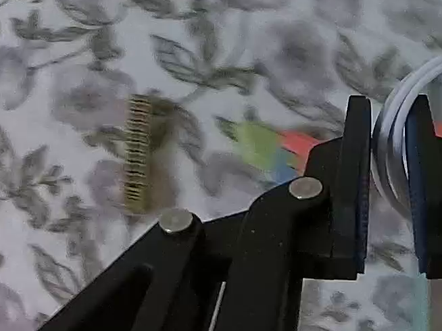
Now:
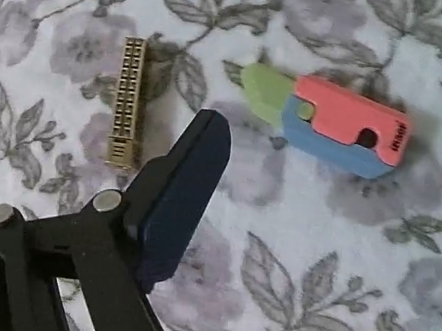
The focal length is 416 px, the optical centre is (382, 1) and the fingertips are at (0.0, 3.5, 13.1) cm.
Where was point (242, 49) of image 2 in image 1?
[232, 107]
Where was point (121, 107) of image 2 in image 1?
[133, 156]
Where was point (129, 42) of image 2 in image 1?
[135, 99]
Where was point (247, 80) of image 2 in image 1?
[241, 134]
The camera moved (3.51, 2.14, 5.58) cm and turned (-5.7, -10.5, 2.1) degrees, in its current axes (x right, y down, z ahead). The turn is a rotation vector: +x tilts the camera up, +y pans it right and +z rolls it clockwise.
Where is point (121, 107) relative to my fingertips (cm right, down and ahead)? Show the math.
Match in image 1: (133, 156)
Lens distortion: large, but it mostly cancels out here
With the camera's turn undone = (133, 156) rotated by (5.7, 10.5, -2.1) degrees = (237, 106)
Disparity in x = 237 − 121 = 116 px
Pixels from centre = 237 − 382 = -145 px
Depth = (focal length × move right − pixels from centre × move ahead) / disparity = (416 × 3.51 − (-145) × 5.58) / 116 = (1460.16 − (-809.1)) / 116 = 2269.26 / 116 = 19.6 cm
Right of the camera ≈ -14.7 cm
Down from the camera ≈ 6.0 cm
Offset = (right, down, depth) − fingertips = (-14.7, 6.0, 19.6) − (0.0, 3.5, 13.1) = (-14.7, 2.5, 6.5) cm
Is that point where the fingertips would close? no
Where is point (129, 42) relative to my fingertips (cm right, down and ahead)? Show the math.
Match in image 1: (135, 99)
Lens distortion: large, but it mostly cancels out here
With the camera's turn undone = (135, 99) rotated by (5.7, 10.5, -2.1) degrees = (235, 57)
Disparity in x = 235 − 129 = 106 px
Pixels from centre = 235 − 382 = -147 px
Depth = (focal length × move right − pixels from centre × move ahead) / disparity = (416 × 3.51 − (-147) × 5.58) / 106 = (1460.16 − (-820.26)) / 106 = 2280.42 / 106 = 21.5 cm
Right of the camera ≈ -15.1 cm
Down from the camera ≈ 2.5 cm
Offset = (right, down, depth) − fingertips = (-15.1, 2.5, 21.5) − (0.0, 3.5, 13.1) = (-15.1, -1.0, 8.4) cm
Is that point where the fingertips would close? no
